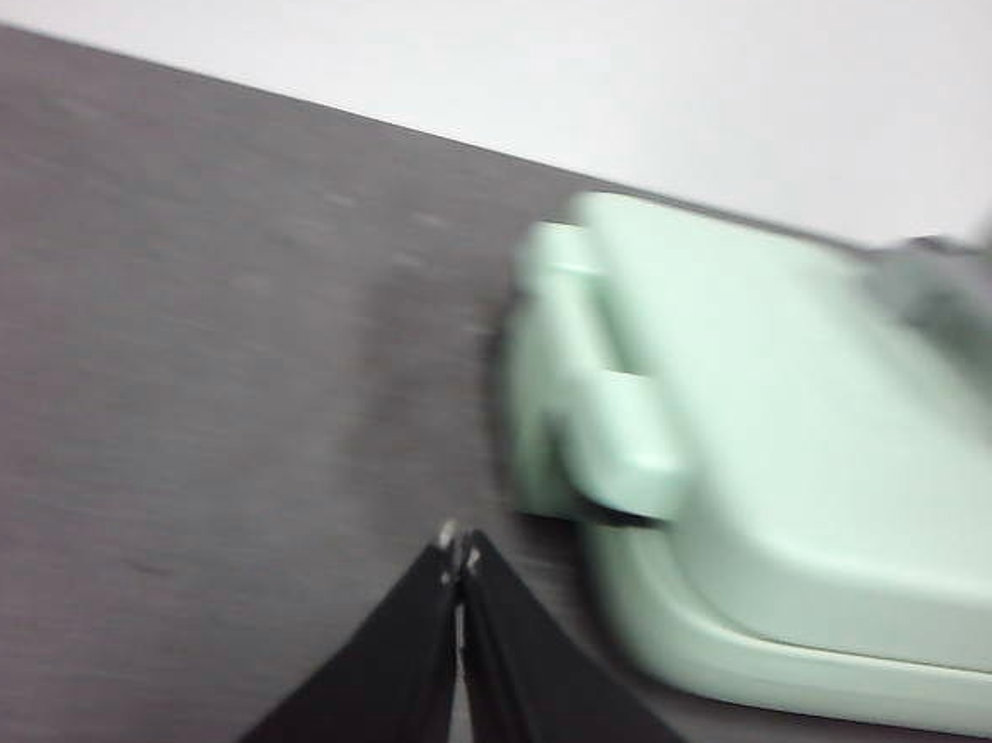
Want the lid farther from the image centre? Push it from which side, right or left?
left
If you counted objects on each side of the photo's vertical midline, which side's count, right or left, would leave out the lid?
left
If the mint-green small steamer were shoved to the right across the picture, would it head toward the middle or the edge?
the edge
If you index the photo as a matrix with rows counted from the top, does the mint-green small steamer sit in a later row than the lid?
no
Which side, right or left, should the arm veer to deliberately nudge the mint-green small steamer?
right
